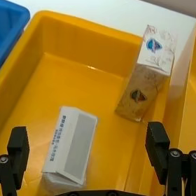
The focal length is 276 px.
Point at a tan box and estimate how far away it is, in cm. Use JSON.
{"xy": [140, 87], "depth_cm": 29.0}
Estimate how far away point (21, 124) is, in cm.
32.6
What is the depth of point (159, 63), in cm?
26.8
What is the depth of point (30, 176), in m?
0.298
